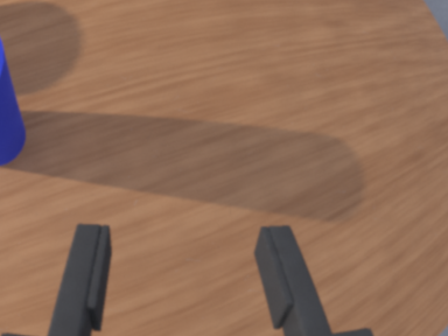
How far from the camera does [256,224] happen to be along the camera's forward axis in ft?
0.946

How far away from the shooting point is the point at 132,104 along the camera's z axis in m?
0.275

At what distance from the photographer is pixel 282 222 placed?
298mm

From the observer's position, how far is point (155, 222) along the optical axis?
0.849 feet

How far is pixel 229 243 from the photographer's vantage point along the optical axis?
276 mm

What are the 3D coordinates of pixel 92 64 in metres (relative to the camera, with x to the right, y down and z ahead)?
(-0.111, -0.092, 0.271)

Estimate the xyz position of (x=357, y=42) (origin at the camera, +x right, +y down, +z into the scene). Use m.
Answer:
(0.177, -0.158, 0.400)

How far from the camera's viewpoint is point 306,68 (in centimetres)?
35.3

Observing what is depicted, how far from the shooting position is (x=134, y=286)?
0.241 meters

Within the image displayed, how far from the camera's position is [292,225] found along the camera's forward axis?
0.301m

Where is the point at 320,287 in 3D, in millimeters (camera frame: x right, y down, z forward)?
(93, 108, 298)

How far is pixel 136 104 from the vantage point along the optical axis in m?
0.276
